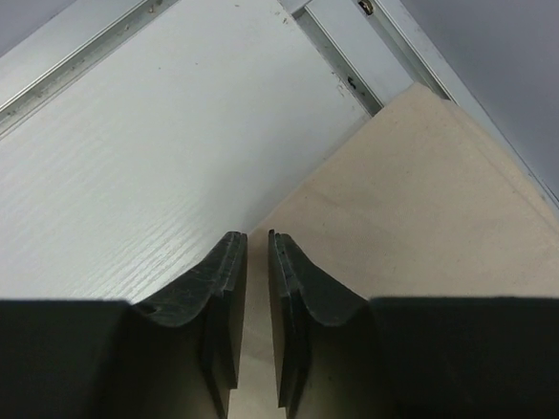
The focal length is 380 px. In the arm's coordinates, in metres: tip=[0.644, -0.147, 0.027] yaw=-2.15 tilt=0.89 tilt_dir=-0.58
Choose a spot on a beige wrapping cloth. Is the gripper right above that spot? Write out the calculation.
Beige wrapping cloth: pixel (419, 209)
Spot straight below the gripper: (251, 232)
Error right in the image ≈ 0.075 m
Error up in the image ≈ 0.010 m
Image right, in the arm's axes = (cos(yaw), sin(yaw)) = (cos(-2.15), sin(-2.15)) = (-0.547, -0.837)
Image up, in the arm's axes = (-sin(yaw), cos(yaw)) = (0.837, -0.547)
Move = error right · image right + error up · image up = 0.075 · (-0.547, -0.837) + 0.010 · (0.837, -0.547) = (-0.033, -0.068) m
New position = tip + move = (0.644, -0.147) + (-0.033, -0.068) = (0.611, -0.215) m
Length of the move = √((-0.033)² + (-0.068)²) = 0.076 m
Lined up (within 0.02 m)? 0.076 ≥ 0.02, so no
